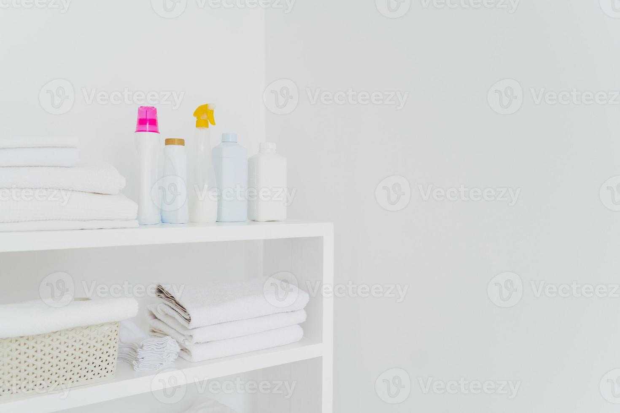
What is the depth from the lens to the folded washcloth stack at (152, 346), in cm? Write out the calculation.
Opposite edges: (118, 349), (180, 349)
Physical span across the line of sight ≈ 11.7 cm
Apparent span = 180 − 118 = 62 px
Focal length ≈ 500 px
Distance = focal length × physical span / apparent span = 500 × 11.7 / 62 = 94.4 cm
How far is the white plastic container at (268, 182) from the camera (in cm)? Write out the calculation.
Opposite edges: (267, 142), (268, 221)
Physical span across the line of sight ≈ 17.6 cm
Apparent span = √((268 − 267)² + (221 − 142)²) = 79 px
Distance = focal length × physical span / apparent span = 500 × 17.6 / 79 = 111.4 cm
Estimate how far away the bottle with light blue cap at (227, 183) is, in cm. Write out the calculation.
Opposite edges: (230, 133), (230, 222)
Physical span across the line of sight ≈ 19.2 cm
Apparent span = 222 − 133 = 89 px
Distance = focal length × physical span / apparent span = 500 × 19.2 / 89 = 107.9 cm
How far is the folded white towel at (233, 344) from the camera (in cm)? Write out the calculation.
Opposite edges: (179, 354), (302, 335)
Physical span across the line of sight ≈ 25.0 cm
Apparent span = √((302 − 179)² + (354 − 335)²) = 124 px
Distance = focal length × physical span / apparent span = 500 × 25.0 / 124 = 100.8 cm
